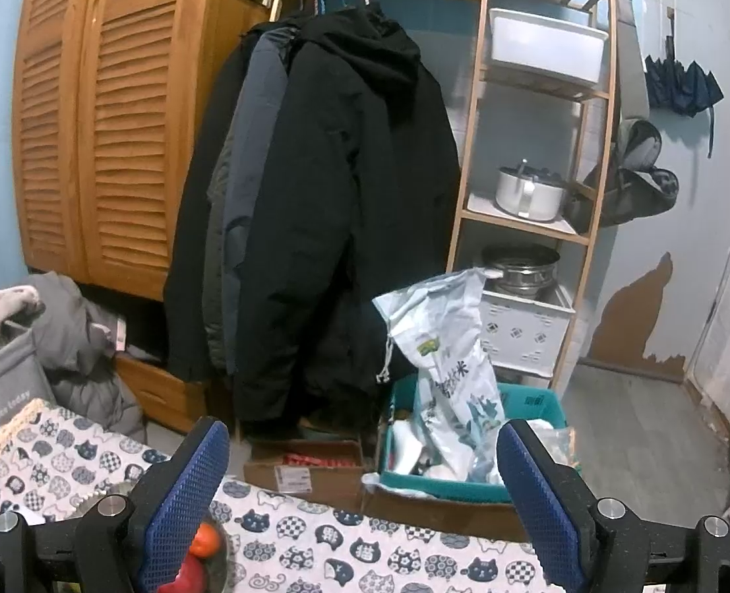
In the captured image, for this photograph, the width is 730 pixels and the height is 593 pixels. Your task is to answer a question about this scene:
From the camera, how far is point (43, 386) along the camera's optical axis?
59.6cm

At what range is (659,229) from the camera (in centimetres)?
133.4

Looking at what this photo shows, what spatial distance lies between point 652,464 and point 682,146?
1.22m

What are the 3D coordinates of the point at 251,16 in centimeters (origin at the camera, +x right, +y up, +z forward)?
(-24.9, 62.6, 72.5)

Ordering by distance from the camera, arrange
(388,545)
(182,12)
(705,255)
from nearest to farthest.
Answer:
1. (388,545)
2. (182,12)
3. (705,255)

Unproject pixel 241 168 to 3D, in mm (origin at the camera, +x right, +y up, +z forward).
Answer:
(-205, 214, 634)

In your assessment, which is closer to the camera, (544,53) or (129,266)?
(544,53)

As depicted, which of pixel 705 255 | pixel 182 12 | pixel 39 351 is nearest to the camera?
pixel 182 12

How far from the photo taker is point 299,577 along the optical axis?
1.242 feet

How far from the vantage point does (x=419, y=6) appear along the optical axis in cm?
90.6

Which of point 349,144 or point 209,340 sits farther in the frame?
point 209,340

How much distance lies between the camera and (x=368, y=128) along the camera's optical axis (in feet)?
2.11

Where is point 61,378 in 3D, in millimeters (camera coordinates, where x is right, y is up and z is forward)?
(-763, -195, 800)

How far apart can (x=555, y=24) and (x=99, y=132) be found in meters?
0.98

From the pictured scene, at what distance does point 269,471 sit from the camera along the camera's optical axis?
80.8 cm

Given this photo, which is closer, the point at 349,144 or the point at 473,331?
the point at 349,144

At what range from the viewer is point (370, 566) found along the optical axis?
417mm

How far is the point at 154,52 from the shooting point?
2.092 ft

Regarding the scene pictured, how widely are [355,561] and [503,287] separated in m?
0.67

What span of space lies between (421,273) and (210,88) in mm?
552

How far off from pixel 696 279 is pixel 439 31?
4.802 feet

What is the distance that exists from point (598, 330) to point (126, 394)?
1.79 metres

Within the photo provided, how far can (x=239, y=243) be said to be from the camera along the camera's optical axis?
0.66 m
